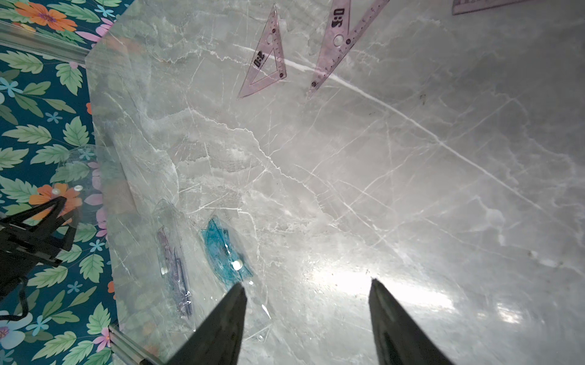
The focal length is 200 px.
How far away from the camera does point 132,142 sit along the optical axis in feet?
1.483

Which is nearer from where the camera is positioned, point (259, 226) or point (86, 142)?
point (259, 226)

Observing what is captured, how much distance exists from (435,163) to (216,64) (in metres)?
0.301

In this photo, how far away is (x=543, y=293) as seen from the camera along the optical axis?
0.144 meters

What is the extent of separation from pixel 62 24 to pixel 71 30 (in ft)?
0.061

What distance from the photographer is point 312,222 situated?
0.765 feet

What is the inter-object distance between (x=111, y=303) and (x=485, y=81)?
0.957 meters

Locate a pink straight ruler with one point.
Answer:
[487, 4]

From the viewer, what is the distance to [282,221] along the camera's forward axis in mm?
255

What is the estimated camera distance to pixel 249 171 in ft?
0.910

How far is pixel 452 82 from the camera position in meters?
0.161

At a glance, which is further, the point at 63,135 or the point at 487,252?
the point at 63,135

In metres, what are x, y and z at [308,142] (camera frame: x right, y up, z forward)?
(0.008, 0.036, 0.229)

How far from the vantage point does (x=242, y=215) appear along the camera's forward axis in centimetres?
29.0

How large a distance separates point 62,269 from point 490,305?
888 millimetres

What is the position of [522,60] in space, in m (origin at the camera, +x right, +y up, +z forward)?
(0.152, 0.076, 0.141)

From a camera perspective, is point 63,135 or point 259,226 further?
point 63,135

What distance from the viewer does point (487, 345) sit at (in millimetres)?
162
